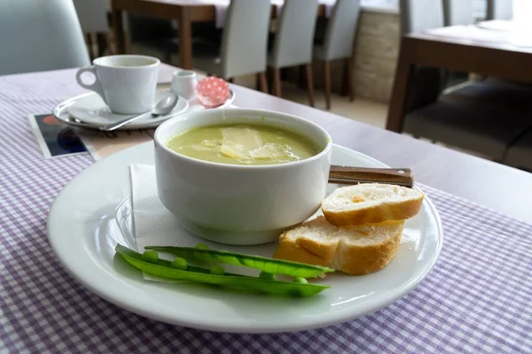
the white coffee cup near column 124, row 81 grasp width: 8.8 cm.
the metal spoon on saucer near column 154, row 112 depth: 79.8 cm.
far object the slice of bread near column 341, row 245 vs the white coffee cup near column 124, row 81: The white coffee cup.
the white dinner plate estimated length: 24.0 cm.
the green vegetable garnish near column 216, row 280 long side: 13.7 cm.
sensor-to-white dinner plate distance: 44.6 cm.
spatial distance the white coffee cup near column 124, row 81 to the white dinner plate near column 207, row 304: 39.2 cm.
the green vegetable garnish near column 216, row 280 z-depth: 46.3 cm.
